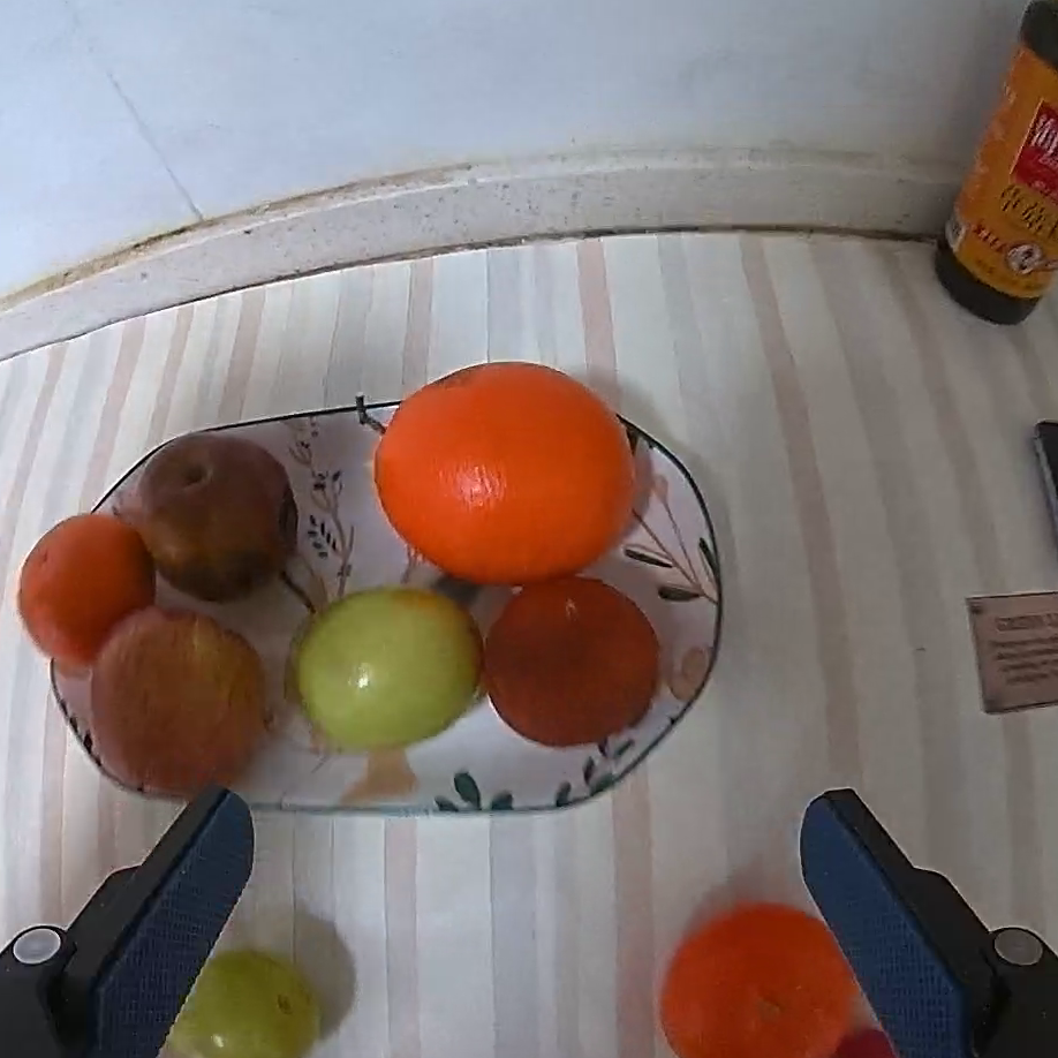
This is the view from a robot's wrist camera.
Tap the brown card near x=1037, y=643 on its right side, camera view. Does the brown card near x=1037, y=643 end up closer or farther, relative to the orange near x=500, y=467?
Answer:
Closer
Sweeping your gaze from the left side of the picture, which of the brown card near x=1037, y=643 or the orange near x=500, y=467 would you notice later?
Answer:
The brown card
